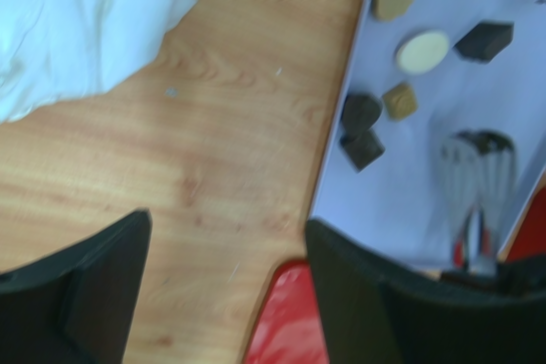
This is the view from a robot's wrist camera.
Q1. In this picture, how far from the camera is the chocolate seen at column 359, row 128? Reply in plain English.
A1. The z-distance from the camera to the chocolate seen at column 359, row 128 is 25.9 centimetres.

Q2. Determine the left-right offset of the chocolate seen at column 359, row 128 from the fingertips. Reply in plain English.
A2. Measured sideways from the fingers, the position of the chocolate seen at column 359, row 128 is 10.0 centimetres right.

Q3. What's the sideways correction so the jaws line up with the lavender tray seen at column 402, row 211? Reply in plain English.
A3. The side offset from the fingertips to the lavender tray seen at column 402, row 211 works out to 16.6 centimetres right.

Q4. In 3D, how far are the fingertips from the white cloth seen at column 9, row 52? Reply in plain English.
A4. The distance separating the white cloth seen at column 9, row 52 from the fingertips is 14.7 centimetres.

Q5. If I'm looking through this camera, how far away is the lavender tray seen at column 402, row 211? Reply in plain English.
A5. The camera is separated from the lavender tray seen at column 402, row 211 by 32.2 centimetres.

